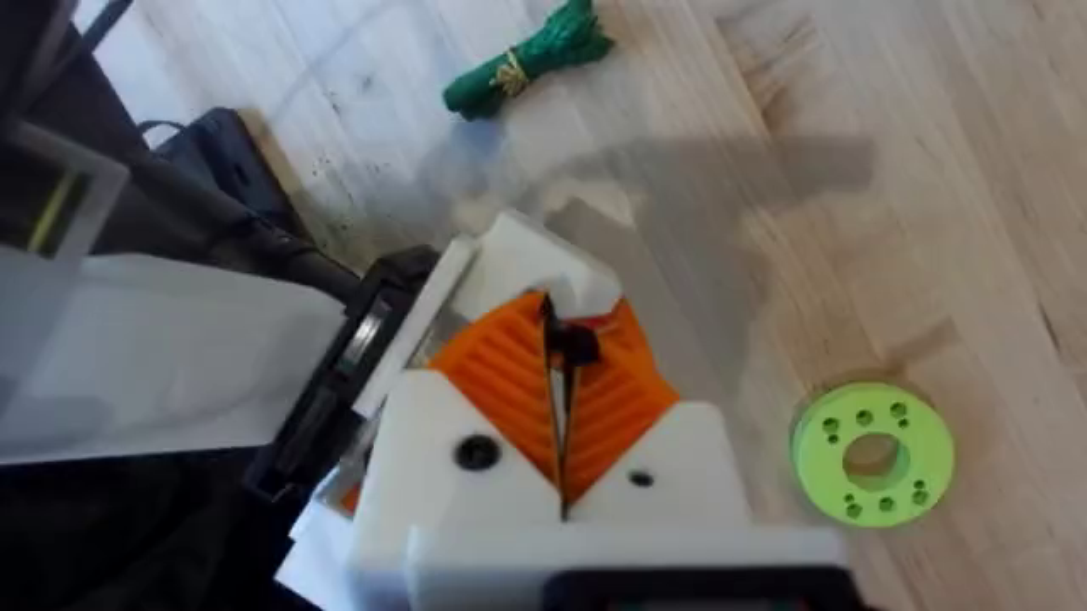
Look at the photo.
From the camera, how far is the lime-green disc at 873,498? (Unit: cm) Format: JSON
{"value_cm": 37}
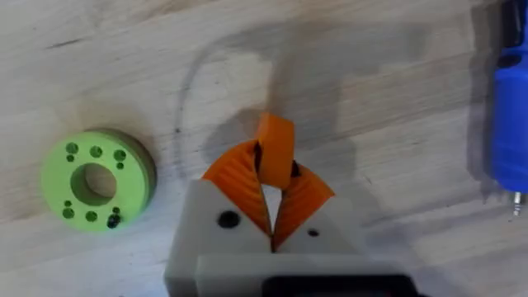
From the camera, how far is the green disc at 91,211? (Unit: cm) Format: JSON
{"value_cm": 26}
